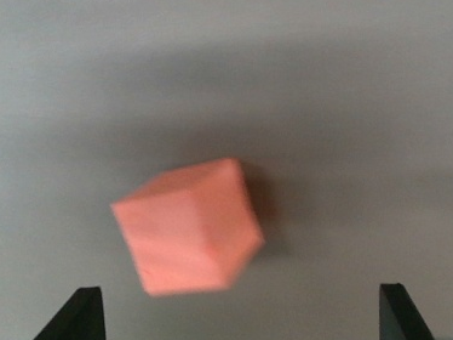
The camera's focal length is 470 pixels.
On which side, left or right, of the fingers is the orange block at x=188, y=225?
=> left
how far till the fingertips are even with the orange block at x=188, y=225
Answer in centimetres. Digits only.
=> 9.5
